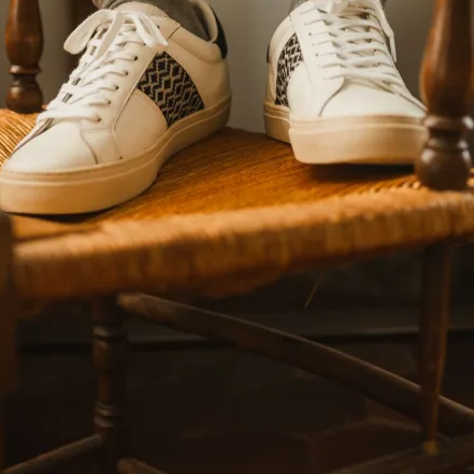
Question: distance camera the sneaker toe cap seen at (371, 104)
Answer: 112 cm

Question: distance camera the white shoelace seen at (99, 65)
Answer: 120 cm

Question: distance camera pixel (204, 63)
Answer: 129 cm

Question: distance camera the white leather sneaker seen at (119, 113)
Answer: 114 cm

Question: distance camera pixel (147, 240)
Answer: 96 cm

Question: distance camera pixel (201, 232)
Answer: 98 cm

